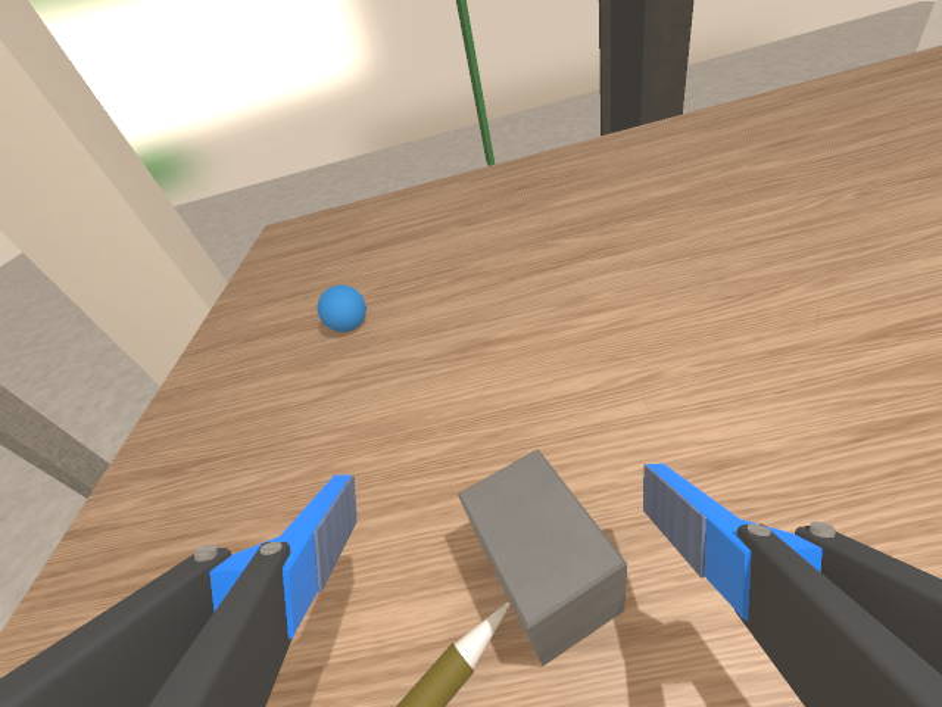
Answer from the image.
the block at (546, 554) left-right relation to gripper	right
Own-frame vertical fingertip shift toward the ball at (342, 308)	up
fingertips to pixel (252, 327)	0.35 m
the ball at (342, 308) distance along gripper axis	0.20 m
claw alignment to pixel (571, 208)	0.10 m right and 0.17 m up
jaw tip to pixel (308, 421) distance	0.19 m
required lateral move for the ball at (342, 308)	left
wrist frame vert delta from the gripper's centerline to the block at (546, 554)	0.02 m down
